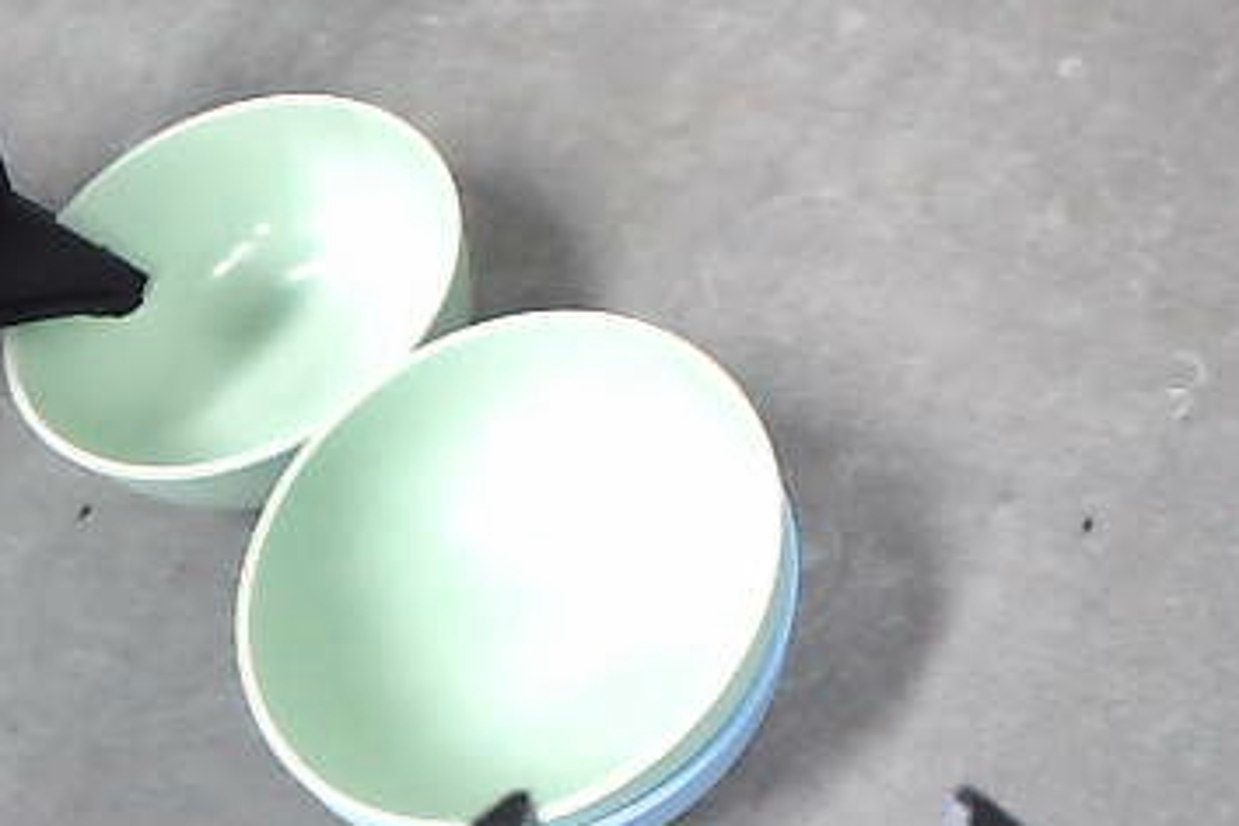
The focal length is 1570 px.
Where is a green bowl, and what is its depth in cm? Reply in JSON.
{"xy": [292, 218], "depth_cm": 50.4}
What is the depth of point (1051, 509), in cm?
42.7
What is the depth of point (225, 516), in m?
0.477
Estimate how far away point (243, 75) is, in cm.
57.5
